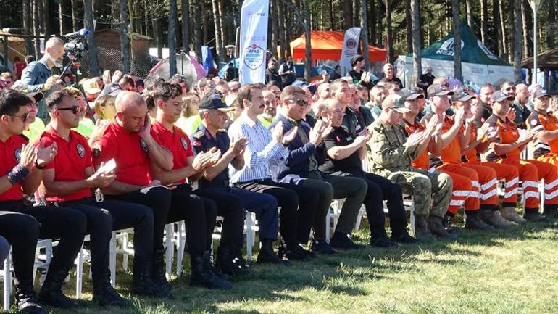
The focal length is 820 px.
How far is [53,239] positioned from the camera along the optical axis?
5488 millimetres

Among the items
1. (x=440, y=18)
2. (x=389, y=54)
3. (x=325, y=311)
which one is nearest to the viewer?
(x=325, y=311)

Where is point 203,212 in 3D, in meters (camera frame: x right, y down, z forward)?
(-0.55, 0.40, 5.97)

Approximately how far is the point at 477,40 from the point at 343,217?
81.9 ft

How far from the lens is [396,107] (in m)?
8.08

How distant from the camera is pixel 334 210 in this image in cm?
842

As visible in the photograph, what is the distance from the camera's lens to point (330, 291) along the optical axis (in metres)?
5.75

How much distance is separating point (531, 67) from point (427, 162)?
2374 cm

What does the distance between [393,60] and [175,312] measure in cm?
3536

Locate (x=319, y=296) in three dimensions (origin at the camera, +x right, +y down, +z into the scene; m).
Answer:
(0.28, 0.96, 5.63)

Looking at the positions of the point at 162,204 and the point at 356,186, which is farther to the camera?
the point at 356,186

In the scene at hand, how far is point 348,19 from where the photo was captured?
34062 millimetres

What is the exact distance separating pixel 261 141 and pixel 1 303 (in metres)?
2.60

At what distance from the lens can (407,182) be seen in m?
8.20

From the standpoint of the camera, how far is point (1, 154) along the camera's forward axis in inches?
192

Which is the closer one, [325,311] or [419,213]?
[325,311]

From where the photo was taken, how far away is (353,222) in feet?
25.1

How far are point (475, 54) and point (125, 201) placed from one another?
2659 centimetres

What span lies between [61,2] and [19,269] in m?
30.0

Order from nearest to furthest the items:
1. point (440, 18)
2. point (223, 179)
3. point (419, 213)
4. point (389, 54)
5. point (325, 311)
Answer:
point (325, 311) < point (223, 179) < point (419, 213) < point (389, 54) < point (440, 18)

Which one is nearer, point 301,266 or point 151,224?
point 151,224

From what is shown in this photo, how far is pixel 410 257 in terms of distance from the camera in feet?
23.5

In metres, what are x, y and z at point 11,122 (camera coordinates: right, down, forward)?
(-1.61, -0.21, 4.92)
